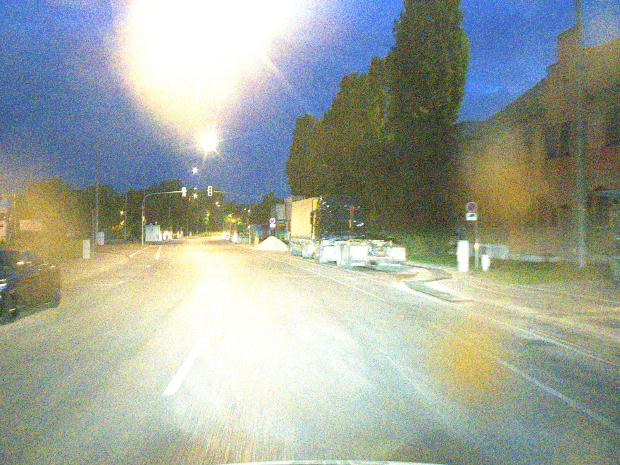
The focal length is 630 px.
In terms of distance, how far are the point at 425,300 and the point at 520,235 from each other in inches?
702

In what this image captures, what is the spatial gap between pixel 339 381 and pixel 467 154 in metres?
33.3

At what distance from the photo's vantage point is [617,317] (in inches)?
478

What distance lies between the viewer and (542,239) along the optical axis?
30.2 m

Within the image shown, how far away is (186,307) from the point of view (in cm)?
1393

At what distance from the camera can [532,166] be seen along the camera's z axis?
30.7 meters

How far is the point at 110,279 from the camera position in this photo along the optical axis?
1009 inches

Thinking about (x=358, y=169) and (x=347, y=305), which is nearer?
(x=347, y=305)

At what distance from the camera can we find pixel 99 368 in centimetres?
765

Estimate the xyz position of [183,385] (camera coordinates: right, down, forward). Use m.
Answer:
(-1.32, 1.51, 6.51)

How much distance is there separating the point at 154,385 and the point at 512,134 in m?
29.4

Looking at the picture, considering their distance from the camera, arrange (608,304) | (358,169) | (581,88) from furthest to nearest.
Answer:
(358,169) → (581,88) → (608,304)

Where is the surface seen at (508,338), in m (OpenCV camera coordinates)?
(3.18, 1.61, 10.05)

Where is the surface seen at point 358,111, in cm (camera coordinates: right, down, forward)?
(379, -902, 4904)

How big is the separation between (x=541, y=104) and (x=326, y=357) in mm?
28673

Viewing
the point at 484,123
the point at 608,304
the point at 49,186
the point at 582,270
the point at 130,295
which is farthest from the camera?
the point at 49,186

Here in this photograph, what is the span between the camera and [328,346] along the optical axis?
28.8 feet

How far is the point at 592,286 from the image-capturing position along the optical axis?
17708mm

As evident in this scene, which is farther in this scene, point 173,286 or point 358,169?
point 358,169

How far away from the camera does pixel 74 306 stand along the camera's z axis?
15485mm

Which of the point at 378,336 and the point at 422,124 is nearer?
the point at 378,336

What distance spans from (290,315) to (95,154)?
199 feet

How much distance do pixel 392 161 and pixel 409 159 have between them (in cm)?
991
